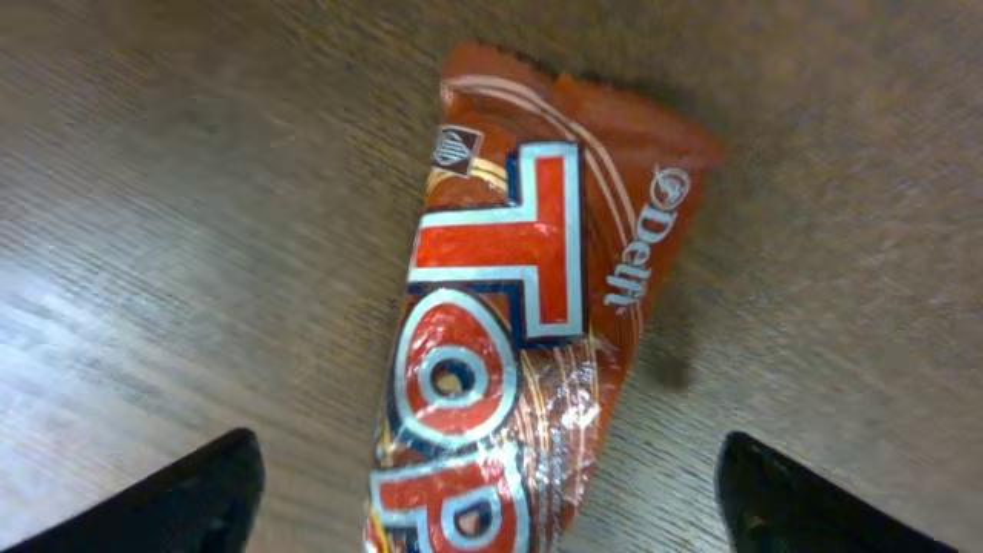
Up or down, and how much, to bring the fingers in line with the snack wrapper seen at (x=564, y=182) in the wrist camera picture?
up 4.9 cm
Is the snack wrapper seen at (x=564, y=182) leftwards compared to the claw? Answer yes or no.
no
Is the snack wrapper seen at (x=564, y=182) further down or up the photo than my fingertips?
up
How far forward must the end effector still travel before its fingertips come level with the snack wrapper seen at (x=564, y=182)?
1.8 cm
